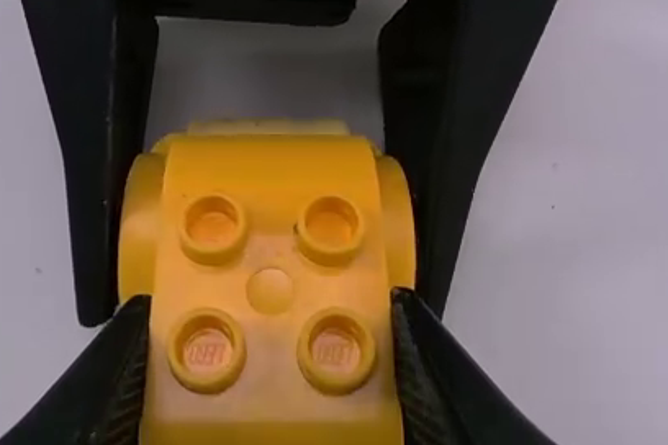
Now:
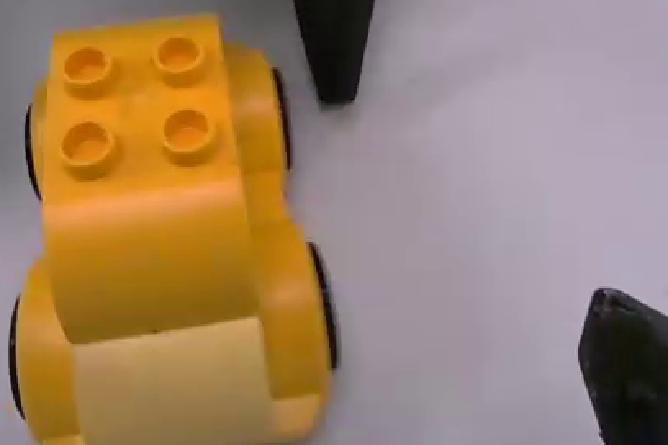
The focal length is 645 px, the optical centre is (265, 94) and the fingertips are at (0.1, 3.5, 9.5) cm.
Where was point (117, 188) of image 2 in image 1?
[240, 411]
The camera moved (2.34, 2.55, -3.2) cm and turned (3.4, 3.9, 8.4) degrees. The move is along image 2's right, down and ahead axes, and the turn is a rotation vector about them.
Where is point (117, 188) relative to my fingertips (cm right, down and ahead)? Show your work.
Same point in image 1: (240, 411)
Lens distortion: small
Without the rotation = (240, 411) rotated by (-3.4, -3.9, -8.4) degrees = (246, 464)
Parallax in y = 464 − 188 = 276 px
Pixels from centre = 464 − 94 = 370 px
Depth = (focal length × move down − pixels from centre × move ahead) ÷ parallax = (645 × 2.55 − 370 × (-3.2)) ÷ 276 = (1644.75 − (-1184)) ÷ 276 = 2828.75 ÷ 276 = 10.2 cm
Right of the camera = (x − centre x) × depth ÷ focal length = (117 − 265) × 10.2 ÷ 645 = -2.3 cm
Down from the camera = (y − centre y) × depth ÷ focal length = (188 − 94) × 10.2 ÷ 645 = 1.5 cm
Offset = (right, down, depth) − fingertips = (-2.3, 1.5, 10.2) − (0.1, 3.5, 9.5) = (-2.4, -2.0, 0.7) cm
Would the fingertips close on that exact spot? maybe
